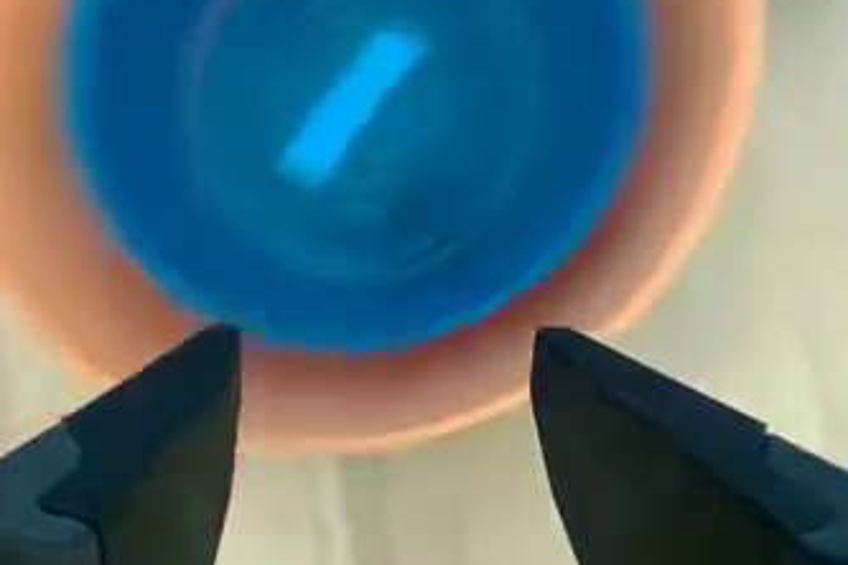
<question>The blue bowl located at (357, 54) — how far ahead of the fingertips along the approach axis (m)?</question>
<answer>0.122</answer>
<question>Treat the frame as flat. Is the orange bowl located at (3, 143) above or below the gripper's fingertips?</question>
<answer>above</answer>
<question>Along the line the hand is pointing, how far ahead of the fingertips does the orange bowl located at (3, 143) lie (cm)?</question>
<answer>8.6</answer>
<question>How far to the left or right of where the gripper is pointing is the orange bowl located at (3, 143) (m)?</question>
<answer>left: 0.081</answer>
